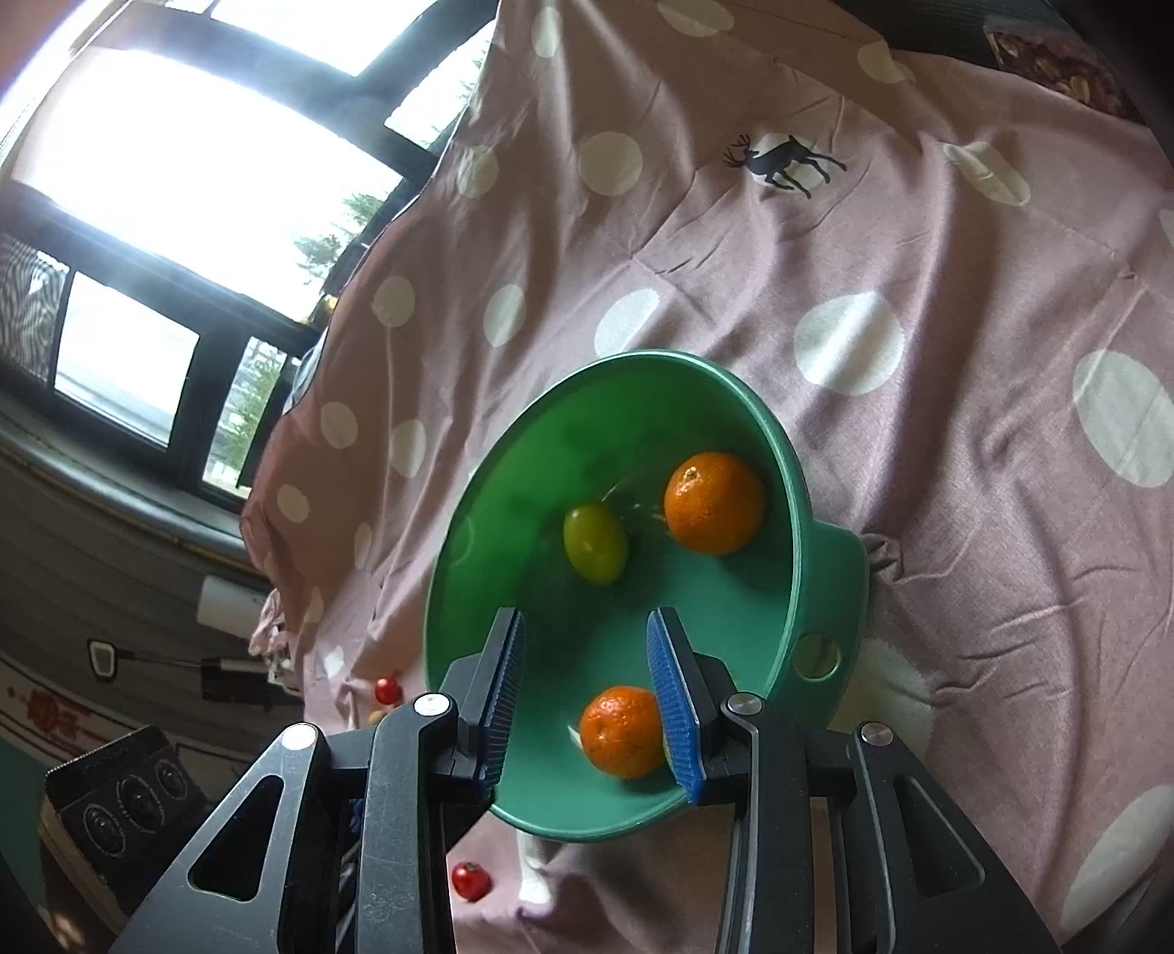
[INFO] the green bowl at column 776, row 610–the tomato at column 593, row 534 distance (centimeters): 10.3
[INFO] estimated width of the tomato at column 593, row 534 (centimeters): 3.3
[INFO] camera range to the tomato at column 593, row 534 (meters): 0.239
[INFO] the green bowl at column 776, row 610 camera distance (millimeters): 176
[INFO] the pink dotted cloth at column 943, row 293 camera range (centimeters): 14.9
